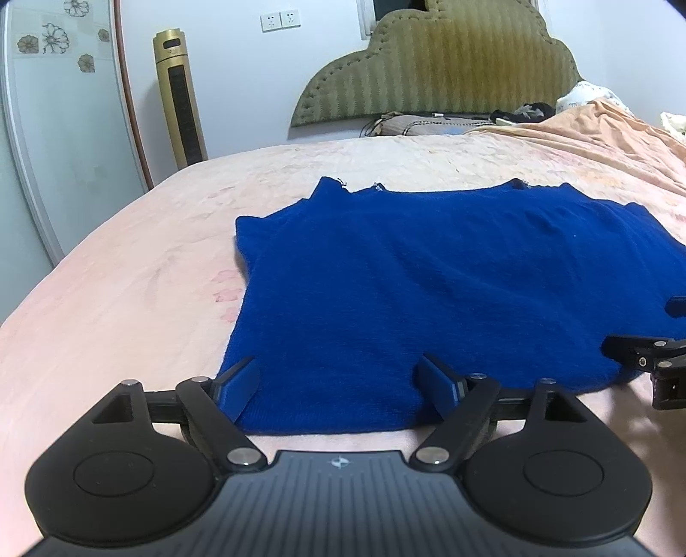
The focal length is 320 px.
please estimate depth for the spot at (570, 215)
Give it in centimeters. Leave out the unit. 21.6
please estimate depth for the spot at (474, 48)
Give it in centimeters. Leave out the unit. 119.1
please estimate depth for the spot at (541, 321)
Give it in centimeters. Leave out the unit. 14.6
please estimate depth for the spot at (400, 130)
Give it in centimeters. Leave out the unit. 109.1
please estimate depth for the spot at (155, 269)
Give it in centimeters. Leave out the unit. 25.6
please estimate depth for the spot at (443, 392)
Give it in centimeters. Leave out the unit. 9.9
